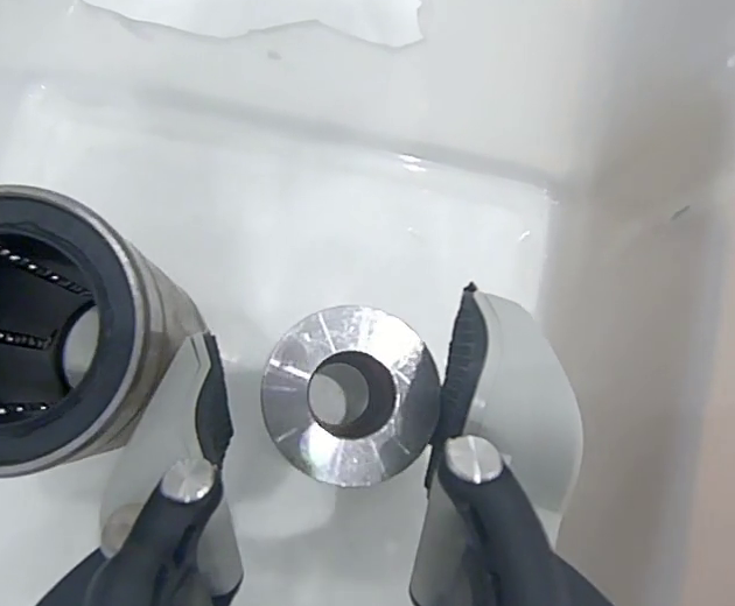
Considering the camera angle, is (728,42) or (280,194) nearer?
(728,42)

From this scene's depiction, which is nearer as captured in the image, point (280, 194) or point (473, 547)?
point (473, 547)

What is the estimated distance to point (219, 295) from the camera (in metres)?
0.17

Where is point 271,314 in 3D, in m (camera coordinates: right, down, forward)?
(-0.030, 0.003, 0.169)

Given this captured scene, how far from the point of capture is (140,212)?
0.558ft

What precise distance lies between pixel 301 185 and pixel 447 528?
0.397ft

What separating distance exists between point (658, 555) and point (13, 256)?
14.1cm

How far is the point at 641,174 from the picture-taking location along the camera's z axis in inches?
5.68

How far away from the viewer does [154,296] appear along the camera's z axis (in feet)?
0.34

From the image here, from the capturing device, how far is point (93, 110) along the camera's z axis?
173 mm

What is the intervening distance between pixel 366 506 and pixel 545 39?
13.1 centimetres

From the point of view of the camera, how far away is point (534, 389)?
10.0cm

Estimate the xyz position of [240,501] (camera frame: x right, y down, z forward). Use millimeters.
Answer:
(-38, 58, 160)

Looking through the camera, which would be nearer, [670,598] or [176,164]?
[670,598]

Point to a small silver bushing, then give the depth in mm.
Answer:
[350,399], 121 mm

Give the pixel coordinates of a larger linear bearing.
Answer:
(0, 329)

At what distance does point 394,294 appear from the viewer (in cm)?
17.4

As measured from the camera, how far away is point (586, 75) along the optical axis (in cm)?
13.3
